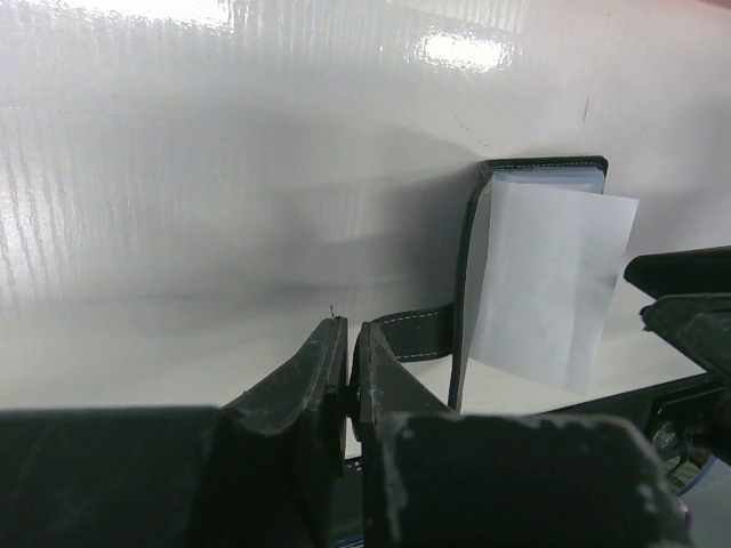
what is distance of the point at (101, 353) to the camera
0.170 metres

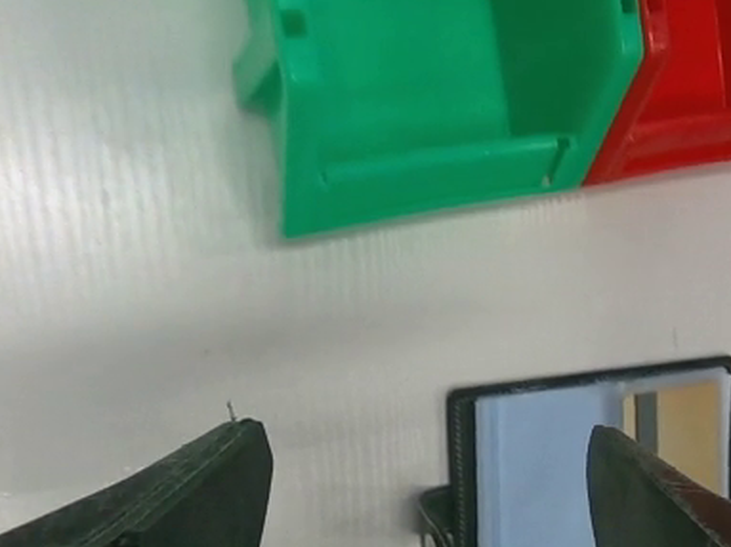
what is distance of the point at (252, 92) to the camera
0.260 metres

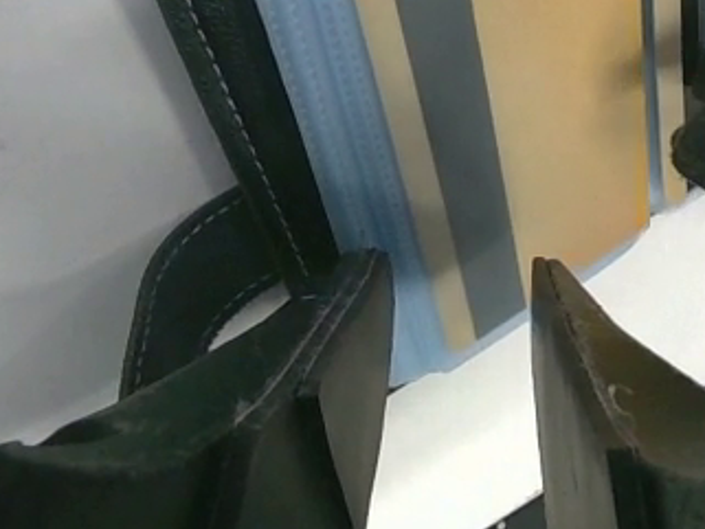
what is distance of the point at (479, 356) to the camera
0.193 metres

